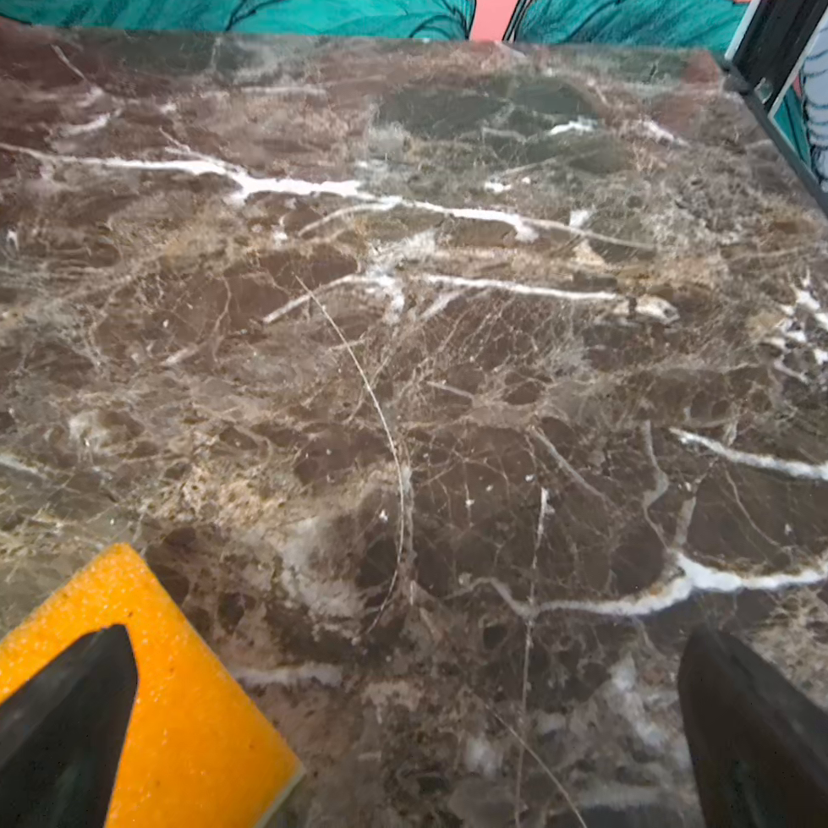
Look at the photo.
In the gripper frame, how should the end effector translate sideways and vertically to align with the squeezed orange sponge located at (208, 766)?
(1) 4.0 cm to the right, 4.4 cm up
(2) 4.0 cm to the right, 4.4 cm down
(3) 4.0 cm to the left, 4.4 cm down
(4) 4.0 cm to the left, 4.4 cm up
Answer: 3
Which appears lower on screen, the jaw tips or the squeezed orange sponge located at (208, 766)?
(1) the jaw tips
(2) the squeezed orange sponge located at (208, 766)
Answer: 2
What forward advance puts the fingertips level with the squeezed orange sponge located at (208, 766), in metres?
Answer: 0.009 m.
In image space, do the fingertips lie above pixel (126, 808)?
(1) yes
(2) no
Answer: 1
